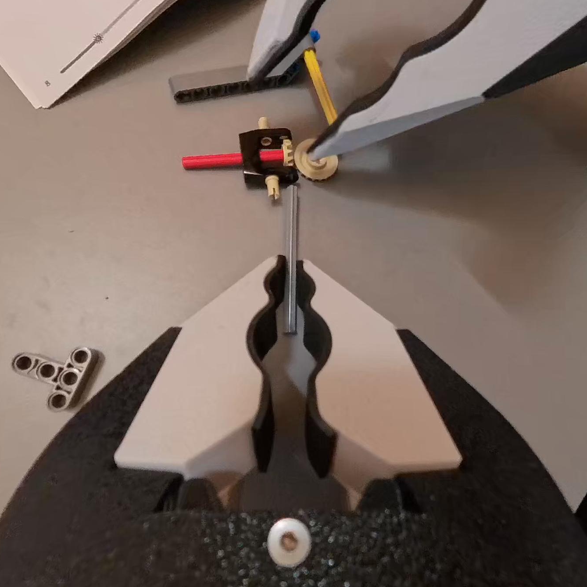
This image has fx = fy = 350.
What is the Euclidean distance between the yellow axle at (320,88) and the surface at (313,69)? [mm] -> 9 mm
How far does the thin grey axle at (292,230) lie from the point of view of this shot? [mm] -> 155 mm
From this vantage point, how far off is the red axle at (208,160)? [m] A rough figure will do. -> 0.15 m
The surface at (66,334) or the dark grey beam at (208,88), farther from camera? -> the dark grey beam at (208,88)
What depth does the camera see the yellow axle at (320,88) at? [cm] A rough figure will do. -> 16 cm
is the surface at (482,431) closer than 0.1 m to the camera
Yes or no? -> yes
